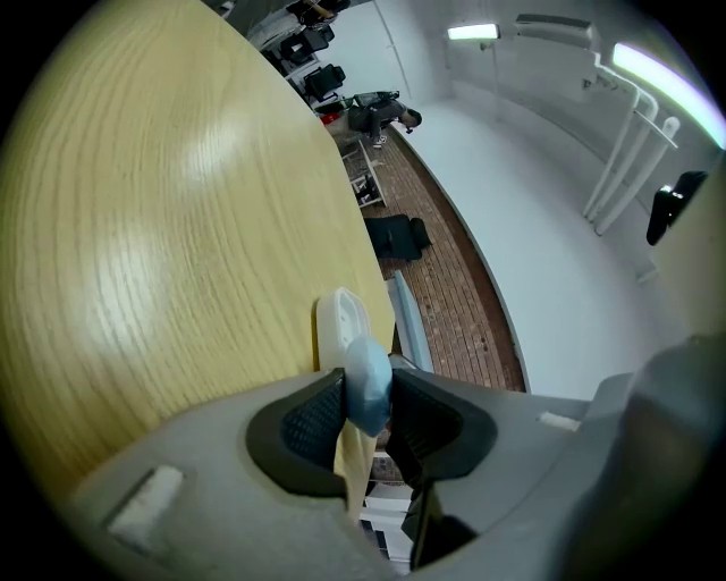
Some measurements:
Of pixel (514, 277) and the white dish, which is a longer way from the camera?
pixel (514, 277)
